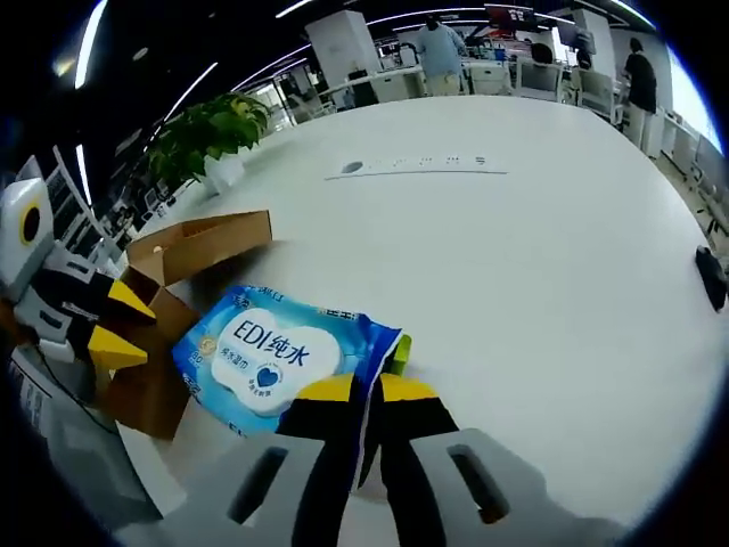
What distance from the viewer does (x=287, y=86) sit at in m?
4.383

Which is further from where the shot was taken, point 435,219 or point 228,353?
point 435,219

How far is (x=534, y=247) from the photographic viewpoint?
0.596 feet

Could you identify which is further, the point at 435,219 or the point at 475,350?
the point at 435,219

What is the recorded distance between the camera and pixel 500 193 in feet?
0.793

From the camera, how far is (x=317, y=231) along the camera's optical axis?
29.0 centimetres

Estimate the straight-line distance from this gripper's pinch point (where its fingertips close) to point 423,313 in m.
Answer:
0.064

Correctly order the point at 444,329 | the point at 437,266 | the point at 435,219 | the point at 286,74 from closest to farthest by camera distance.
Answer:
1. the point at 444,329
2. the point at 437,266
3. the point at 435,219
4. the point at 286,74

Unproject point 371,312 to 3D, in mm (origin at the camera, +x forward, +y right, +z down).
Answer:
(192, 5, 35)

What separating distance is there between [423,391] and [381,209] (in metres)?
0.231

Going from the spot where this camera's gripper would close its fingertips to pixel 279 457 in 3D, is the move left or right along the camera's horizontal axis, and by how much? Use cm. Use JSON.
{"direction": "left", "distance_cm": 3.6}

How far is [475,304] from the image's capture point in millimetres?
169

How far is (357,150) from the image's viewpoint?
17.37 inches

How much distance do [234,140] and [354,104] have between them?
4.175 metres

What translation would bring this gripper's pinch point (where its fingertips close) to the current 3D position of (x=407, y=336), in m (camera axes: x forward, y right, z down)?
(0.037, 0.018, -0.007)

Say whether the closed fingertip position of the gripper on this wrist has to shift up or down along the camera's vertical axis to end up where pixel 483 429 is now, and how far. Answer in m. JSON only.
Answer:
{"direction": "down", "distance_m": 0.043}

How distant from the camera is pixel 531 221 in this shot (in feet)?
0.661

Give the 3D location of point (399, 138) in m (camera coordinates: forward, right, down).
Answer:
(0.431, 0.068, -0.265)

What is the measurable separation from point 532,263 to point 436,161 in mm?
223

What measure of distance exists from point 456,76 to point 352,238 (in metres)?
2.549

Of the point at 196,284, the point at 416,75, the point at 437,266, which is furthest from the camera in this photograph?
the point at 416,75

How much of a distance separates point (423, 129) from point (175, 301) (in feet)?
1.696

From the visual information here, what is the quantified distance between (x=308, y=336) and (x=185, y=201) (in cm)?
105.0

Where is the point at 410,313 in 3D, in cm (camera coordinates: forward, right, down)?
(18.2, 3.5, 3.5)

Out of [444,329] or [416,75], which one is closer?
[444,329]

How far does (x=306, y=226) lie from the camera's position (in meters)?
0.306

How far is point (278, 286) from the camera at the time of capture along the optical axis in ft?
0.809
